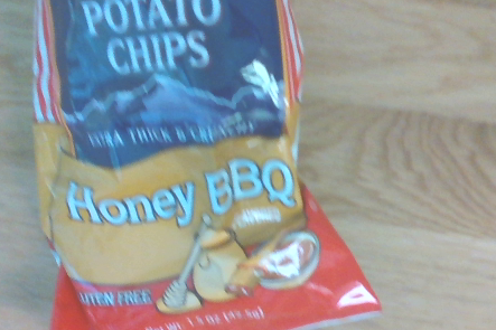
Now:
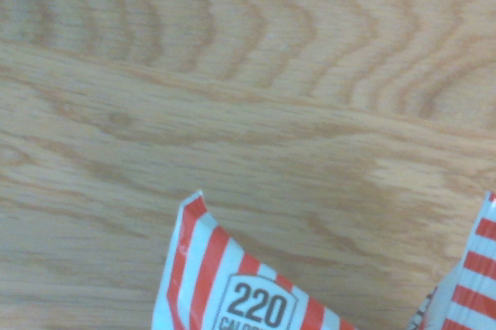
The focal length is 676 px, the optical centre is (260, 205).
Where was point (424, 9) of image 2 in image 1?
out of view
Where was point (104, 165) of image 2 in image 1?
out of view
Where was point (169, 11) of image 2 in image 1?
out of view
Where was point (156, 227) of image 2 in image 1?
out of view
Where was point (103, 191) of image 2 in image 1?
out of view
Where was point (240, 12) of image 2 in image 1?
out of view
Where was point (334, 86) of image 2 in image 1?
out of view
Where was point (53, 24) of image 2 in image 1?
out of view
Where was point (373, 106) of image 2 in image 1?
out of view
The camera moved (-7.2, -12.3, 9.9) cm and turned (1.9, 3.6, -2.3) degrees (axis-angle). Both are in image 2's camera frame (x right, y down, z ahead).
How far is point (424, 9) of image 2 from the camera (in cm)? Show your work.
Same point in image 1: out of view, so can't triangulate
Depth ≈ 20.9 cm
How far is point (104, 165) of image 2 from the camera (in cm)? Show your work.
Same point in image 1: out of view, so can't triangulate
Depth ≈ 18.5 cm
